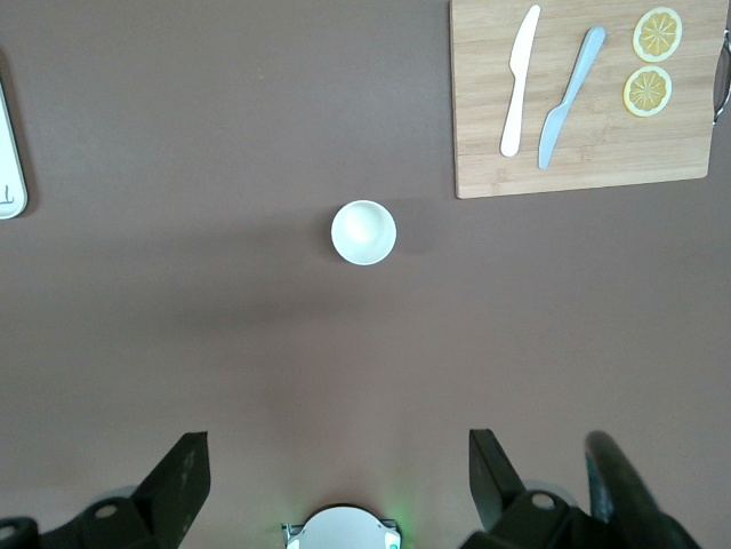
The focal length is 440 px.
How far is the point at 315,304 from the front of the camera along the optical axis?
0.627m

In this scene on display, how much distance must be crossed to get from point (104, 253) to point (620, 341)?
74.8cm

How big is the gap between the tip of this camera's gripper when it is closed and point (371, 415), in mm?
532

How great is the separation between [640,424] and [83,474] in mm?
878

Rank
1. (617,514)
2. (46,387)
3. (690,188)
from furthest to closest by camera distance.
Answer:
(46,387)
(690,188)
(617,514)

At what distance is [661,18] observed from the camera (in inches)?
21.06

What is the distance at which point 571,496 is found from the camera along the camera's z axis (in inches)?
28.27

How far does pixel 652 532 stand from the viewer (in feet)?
0.295

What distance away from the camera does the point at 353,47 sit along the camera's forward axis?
0.542 metres

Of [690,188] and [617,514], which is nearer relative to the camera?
[617,514]

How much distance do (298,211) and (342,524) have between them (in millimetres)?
490

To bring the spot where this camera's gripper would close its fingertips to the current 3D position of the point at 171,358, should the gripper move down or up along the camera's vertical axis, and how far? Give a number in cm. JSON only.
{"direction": "down", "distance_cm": 6.0}

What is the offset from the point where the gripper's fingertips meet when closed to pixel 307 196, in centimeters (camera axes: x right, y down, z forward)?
(-6.9, -16.6, 42.4)

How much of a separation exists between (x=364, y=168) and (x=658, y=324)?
0.483 meters

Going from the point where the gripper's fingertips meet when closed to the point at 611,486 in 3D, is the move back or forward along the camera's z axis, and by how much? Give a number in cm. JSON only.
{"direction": "back", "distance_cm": 5.9}

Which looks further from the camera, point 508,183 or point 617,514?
point 508,183

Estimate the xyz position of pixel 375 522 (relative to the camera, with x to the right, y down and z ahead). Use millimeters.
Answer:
(11, 398, 713)

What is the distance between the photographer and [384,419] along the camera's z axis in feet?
2.214

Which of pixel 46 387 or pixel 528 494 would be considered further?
pixel 46 387

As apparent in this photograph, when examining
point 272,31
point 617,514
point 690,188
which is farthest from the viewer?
point 690,188

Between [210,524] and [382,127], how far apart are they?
2.216 feet

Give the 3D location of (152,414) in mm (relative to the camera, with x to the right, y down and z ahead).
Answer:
(-327, 209, 666)

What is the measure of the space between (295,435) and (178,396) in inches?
7.26

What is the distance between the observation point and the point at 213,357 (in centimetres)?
64.4

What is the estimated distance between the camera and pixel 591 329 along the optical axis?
643 millimetres

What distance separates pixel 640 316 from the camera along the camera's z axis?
25.17 inches

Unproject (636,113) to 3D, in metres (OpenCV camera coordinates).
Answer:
(0.344, -0.208, 0.561)
